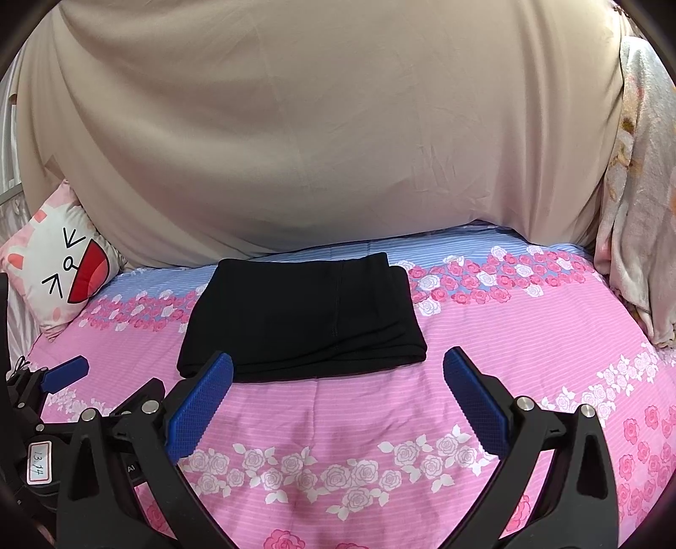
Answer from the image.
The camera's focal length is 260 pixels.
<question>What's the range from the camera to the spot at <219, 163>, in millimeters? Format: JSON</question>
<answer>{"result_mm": 341}</answer>
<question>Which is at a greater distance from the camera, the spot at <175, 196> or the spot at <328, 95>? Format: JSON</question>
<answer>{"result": "spot at <175, 196>"}</answer>
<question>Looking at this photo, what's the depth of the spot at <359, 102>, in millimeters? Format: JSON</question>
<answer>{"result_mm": 289}</answer>
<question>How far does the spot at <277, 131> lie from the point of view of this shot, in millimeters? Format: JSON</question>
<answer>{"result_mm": 313}</answer>
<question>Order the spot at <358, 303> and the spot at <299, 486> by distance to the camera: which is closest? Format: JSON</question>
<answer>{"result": "spot at <299, 486>"}</answer>
